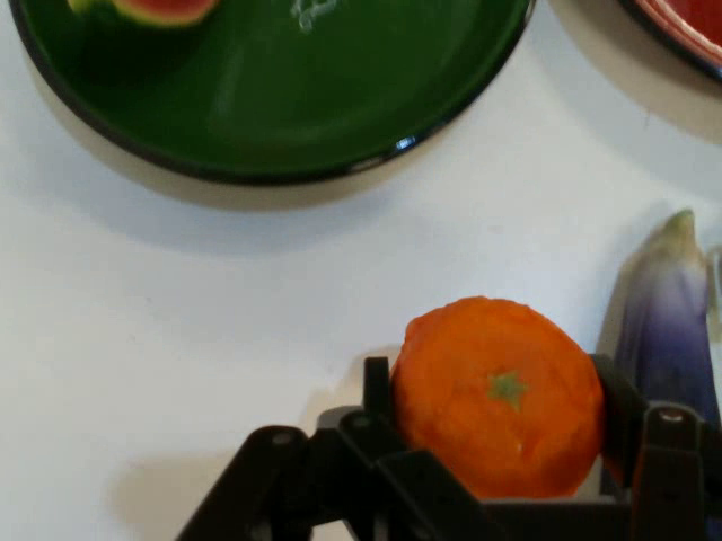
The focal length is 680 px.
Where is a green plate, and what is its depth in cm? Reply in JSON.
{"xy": [340, 102], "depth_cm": 29.8}
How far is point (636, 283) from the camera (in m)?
0.277
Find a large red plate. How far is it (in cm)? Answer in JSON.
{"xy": [690, 32], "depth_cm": 28.4}
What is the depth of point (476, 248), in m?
0.289
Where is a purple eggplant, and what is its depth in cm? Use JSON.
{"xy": [668, 327], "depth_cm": 25.4}
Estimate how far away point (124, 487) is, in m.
0.269
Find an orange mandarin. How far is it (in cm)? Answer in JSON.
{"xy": [499, 395], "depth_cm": 15.6}
